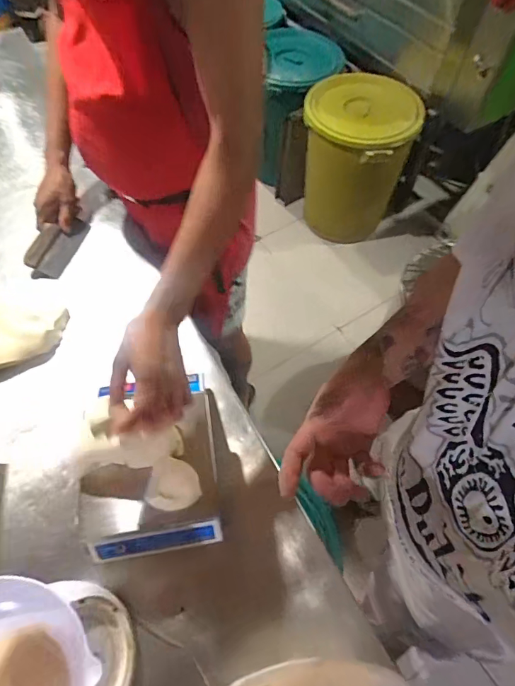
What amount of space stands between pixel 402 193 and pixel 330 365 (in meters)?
0.888

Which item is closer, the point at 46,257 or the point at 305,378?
the point at 46,257

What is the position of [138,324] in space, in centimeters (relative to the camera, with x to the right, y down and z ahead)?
(-14.1, -2.2, 49.9)

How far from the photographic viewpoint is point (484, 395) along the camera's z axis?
1.113 feet

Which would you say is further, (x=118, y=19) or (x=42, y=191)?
(x=42, y=191)

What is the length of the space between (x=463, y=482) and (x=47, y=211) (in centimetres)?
84.1

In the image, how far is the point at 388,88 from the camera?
1552 mm

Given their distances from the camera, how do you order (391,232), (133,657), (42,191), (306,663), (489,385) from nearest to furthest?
(489,385), (306,663), (133,657), (42,191), (391,232)

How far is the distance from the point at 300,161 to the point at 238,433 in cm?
160.3

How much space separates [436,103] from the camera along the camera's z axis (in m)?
1.478

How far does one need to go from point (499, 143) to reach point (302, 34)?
0.946 m

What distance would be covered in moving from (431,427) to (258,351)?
1.264 m

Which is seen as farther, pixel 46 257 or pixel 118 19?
pixel 46 257

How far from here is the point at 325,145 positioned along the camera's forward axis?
5.059 feet

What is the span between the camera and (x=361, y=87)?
1.550m

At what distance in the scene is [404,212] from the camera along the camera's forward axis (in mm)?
1939

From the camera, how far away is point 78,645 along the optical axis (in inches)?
15.81

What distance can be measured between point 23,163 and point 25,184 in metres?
0.090

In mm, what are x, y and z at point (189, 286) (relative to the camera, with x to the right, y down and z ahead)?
(-89, -74, 548)

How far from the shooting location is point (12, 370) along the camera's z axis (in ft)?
2.428

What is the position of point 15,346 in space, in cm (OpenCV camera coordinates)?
(-40.6, 0.7, 70.7)

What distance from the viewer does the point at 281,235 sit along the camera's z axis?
73.71 inches

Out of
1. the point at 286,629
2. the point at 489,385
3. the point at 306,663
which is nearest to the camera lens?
the point at 489,385
